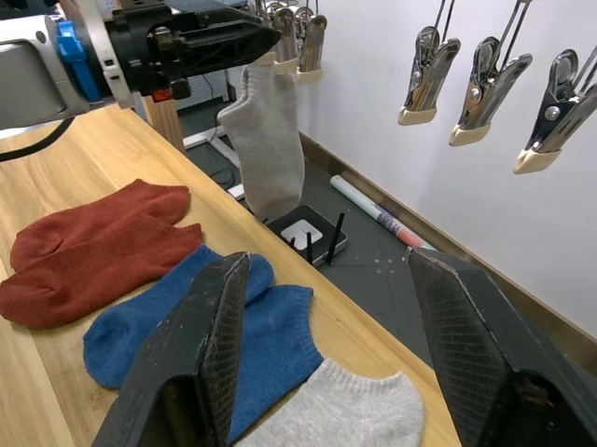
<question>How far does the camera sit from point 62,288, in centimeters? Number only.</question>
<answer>34.2</answer>
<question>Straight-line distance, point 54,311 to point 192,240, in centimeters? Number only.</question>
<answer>13.8</answer>
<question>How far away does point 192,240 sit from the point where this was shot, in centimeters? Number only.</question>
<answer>38.5</answer>
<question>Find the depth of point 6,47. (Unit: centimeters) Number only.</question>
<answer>18.7</answer>
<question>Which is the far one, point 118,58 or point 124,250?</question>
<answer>point 124,250</answer>
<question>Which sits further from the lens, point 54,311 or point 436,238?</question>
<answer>point 436,238</answer>
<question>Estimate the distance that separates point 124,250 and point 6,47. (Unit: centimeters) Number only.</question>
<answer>22.4</answer>
